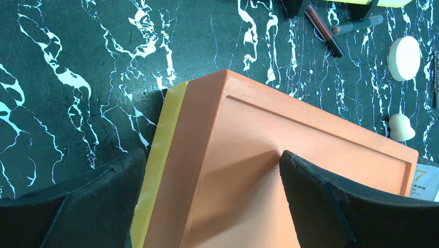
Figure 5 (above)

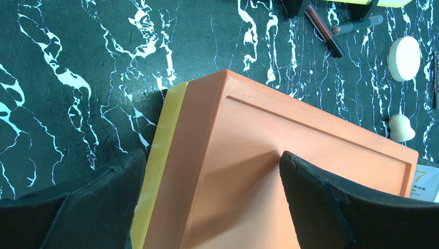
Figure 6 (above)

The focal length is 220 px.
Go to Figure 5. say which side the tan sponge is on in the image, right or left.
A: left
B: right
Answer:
B: right
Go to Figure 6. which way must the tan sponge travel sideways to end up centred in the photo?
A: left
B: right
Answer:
A: left
